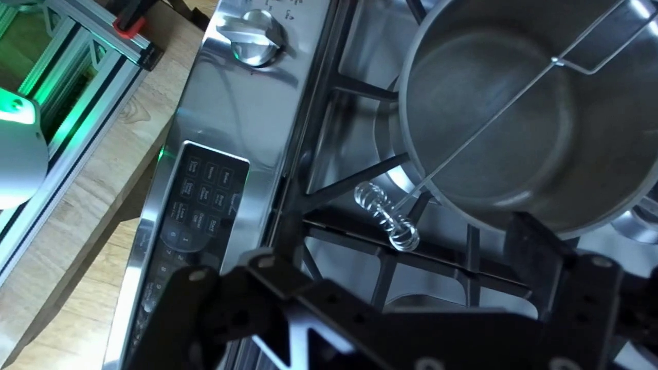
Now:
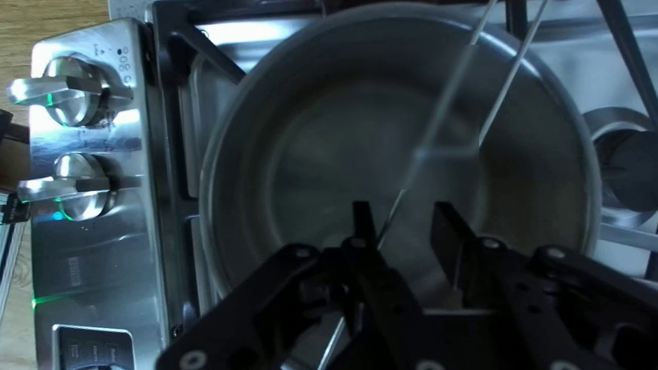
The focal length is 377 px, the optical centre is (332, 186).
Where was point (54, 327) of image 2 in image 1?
[185, 142]
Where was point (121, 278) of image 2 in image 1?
[257, 119]
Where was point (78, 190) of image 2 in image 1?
[265, 34]
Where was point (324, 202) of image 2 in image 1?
[441, 115]
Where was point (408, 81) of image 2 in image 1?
[548, 41]
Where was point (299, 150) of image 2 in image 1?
[440, 67]
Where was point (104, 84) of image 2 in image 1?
out of view
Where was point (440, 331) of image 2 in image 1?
on the gripper
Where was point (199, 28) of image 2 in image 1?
out of view
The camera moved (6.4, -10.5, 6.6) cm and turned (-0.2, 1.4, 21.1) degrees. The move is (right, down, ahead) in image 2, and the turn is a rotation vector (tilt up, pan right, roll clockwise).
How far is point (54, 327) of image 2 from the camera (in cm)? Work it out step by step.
Match in image 1: (185, 142)
Lens distortion: small
With the camera's turn undone = (185, 142) rotated by (0.2, -1.4, -21.1) degrees = (168, 198)
Shift in y = 198 - 327 = -129 px
Pixels from centre = 198 - 186 = 12 px
Depth = (focal length × move down - pixels from centre × move ahead) / shift = (377 × (-10.5) - 12 × 6.6) / (-129) = (-3958.5 - 79.2) / (-129) = -4037.7 / (-129) = 31.3 cm
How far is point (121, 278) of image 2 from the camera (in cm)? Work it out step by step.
Match in image 1: (257, 119)
Lens distortion: small
With the camera's turn undone = (257, 119) rotated by (0.2, -1.4, -21.1) degrees = (228, 151)
Shift in y = 151 - 278 = -127 px
Pixels from centre = 151 - 186 = -35 px
Depth = (focal length × move down - pixels from centre × move ahead) / shift = (377 × (-10.5) - (-35) × 6.6) / (-127) = (-3958.5 - (-231)) / (-127) = -3727.5 / (-127) = 29.4 cm
